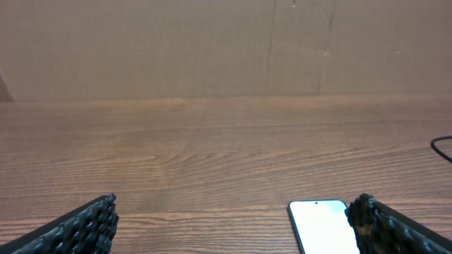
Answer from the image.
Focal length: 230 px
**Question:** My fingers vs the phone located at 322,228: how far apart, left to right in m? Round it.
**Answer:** right by 0.11

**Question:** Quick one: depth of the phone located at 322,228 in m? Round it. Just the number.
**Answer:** 0.27

